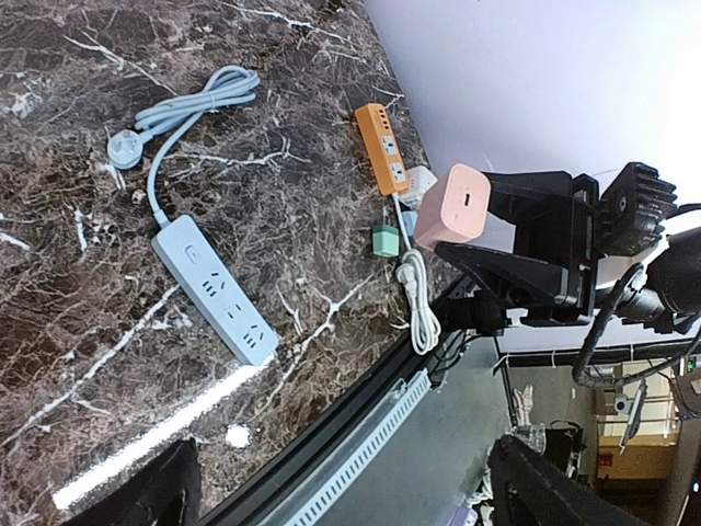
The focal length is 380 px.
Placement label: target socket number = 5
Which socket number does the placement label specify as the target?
Socket number 5

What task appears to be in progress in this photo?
A black robotic gripper appears to be moving a pink charger-like block near some power strips.

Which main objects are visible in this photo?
Two power strips, cords, small blocks, black gripper

In this picture, how far from the camera is the charger at column 452, row 207?
19.9 cm

Does the strip at column 214, row 287 sit beyond the 20 cm mark from the camera? Return a boolean.
True

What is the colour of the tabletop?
The tabletop is dark brown with white veins.

Please determine whether the point at column 228, row 22 is closer to the camera than the point at column 72, row 80. Return a boolean.
False

Find the depth of the point at column 48, row 363.
25.1 cm

